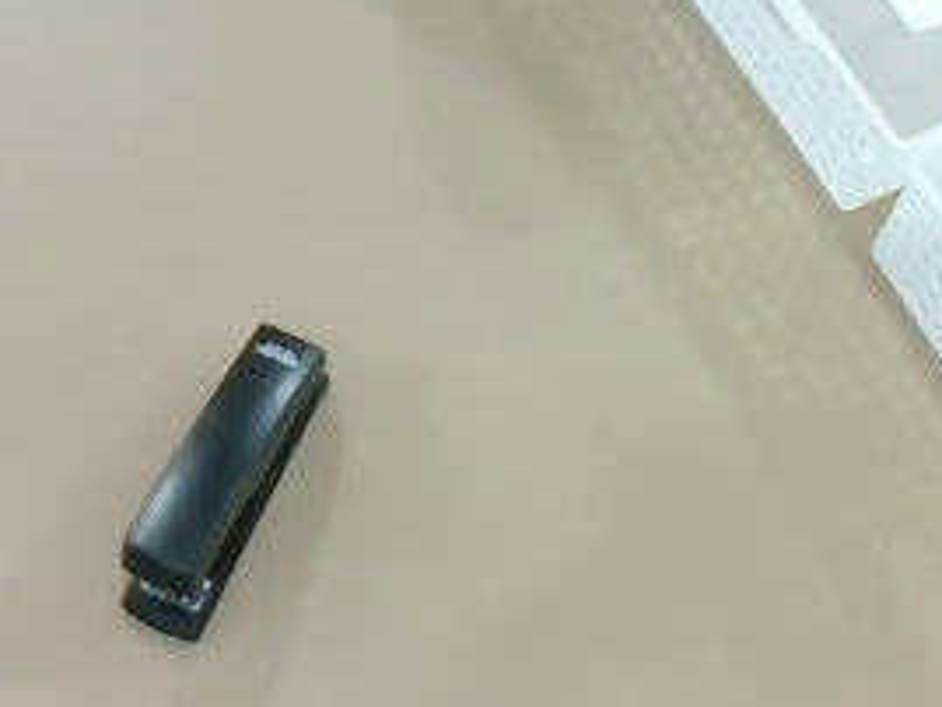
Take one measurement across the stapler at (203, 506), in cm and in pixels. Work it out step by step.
Physical size: about 11.9 cm
Edges: (145, 620), (290, 337)
Apparent size = sqrt((290 - 145)^2 + (620 - 337)^2) = 318 px
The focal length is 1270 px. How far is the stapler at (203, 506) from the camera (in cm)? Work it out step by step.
Depth = focal length * physical size / apparent size = 1270 * 11.9 / 318 = 47.5 cm
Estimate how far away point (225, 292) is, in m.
0.52
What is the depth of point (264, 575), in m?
0.48
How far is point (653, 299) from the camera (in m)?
0.55
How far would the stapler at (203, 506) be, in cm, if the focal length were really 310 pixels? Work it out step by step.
Depth = focal length * physical size / apparent size = 310 * 11.9 / 318 = 11.6 cm
